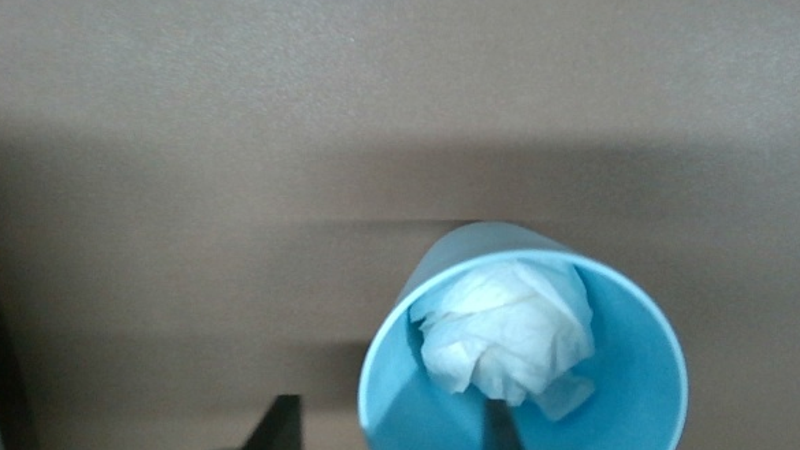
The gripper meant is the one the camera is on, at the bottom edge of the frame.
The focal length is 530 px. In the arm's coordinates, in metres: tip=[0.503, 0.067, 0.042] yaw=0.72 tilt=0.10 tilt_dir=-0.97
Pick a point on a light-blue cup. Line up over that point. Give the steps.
Light-blue cup: at (421, 428)
Going straight down, the gripper lands at: (399, 377)
Offset right in the image ≈ 0.010 m
Offset up in the image ≈ 0.008 m, after correcting for the viewing angle (in raw pixels, the point is below the landing spot)
Image right, in the arm's axes = (cos(yaw), sin(yaw)) = (cos(0.72), sin(0.72)) = (0.752, 0.659)
Image up, in the arm's axes = (-sin(yaw), cos(yaw)) = (-0.659, 0.752)
Move = offset right × image right + offset up × image up = 0.010 × (0.752, 0.659) + 0.008 × (-0.659, 0.752) = (0.002, 0.013) m
Target = tip + move = (0.503, 0.067) + (0.002, 0.013) = (0.505, 0.080) m
Length of the move = √(0.002² + 0.013²) = 0.013 m
Already lined up (within 0.02 m)? 0.013 < 0.02, so yes
